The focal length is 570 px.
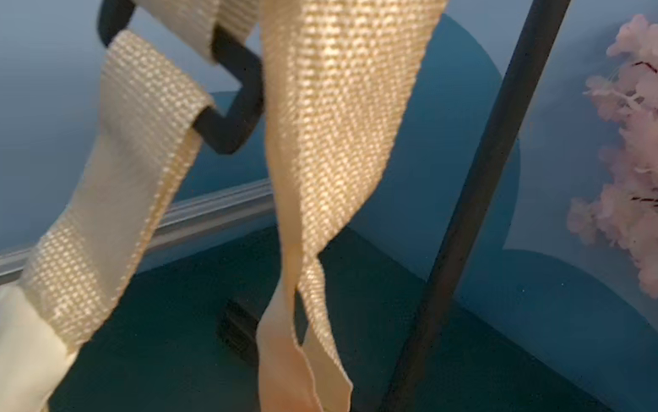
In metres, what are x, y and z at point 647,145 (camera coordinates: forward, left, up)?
(0.521, -0.299, 0.054)

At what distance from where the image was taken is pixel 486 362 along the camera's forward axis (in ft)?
2.189

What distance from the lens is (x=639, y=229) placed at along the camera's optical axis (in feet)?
1.821

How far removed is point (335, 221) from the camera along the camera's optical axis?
11.4 centimetres

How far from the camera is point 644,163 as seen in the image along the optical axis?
530 mm

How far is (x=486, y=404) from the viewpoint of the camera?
2.010ft

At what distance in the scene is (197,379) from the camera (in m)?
0.524

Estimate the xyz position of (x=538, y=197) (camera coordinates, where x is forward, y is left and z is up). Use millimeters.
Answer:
(702, -261, 12)

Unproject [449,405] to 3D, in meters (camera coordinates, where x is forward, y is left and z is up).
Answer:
(0.597, -0.123, -0.183)

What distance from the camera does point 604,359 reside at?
69.6 cm

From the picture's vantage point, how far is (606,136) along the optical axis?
0.639 meters

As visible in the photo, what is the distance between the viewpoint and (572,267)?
69.6 cm
